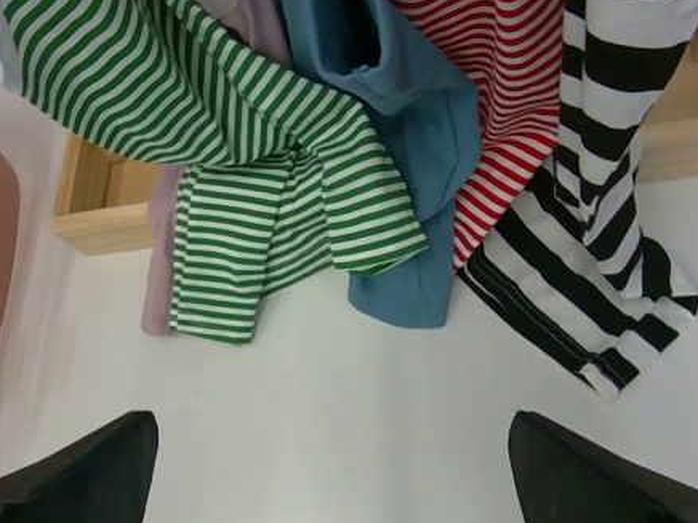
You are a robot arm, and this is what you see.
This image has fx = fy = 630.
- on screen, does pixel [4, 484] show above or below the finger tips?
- below
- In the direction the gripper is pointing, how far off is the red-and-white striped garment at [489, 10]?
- 25.4 cm
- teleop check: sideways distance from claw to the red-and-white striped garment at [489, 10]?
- 8.0 cm to the right
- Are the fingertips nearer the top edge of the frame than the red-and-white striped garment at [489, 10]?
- no
